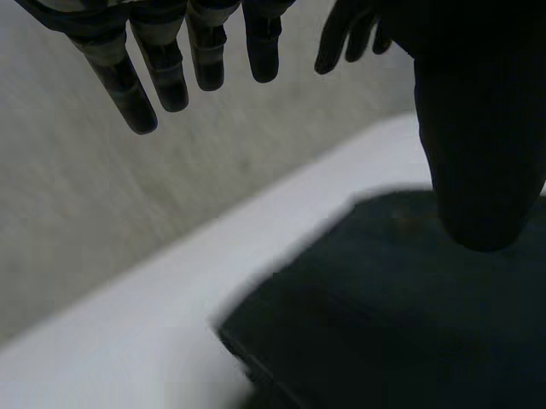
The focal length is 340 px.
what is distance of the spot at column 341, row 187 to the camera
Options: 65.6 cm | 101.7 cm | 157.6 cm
65.6 cm
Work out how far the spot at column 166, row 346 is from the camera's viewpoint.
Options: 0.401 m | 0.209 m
0.401 m
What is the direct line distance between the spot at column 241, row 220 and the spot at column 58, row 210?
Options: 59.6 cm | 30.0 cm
30.0 cm
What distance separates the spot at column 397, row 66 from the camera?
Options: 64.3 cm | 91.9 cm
91.9 cm
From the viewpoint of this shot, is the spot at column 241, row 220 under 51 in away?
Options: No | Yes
Yes
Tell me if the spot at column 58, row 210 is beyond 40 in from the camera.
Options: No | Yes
No
